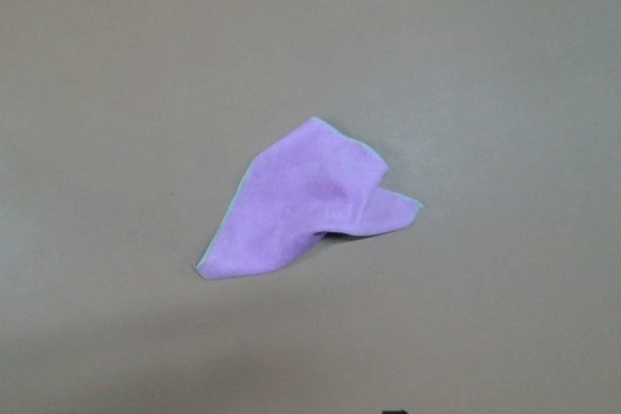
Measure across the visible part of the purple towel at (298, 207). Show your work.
Real size: about 13.2 cm
Endpoints: (277, 141), (312, 247)
Apparent size = sqrt((312 - 277)^2 + (247 - 141)^2) = 112 px
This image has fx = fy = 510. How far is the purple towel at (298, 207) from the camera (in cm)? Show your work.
Distance = focal length * real size / apparent size = 510 * 13.2 / 112 = 60.1 cm
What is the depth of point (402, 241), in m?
0.597
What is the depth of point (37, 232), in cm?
62.4
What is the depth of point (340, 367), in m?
0.603
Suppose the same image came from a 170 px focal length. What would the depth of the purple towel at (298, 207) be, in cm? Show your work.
Distance = focal length * real size / apparent size = 170 * 13.2 / 112 = 20.0 cm
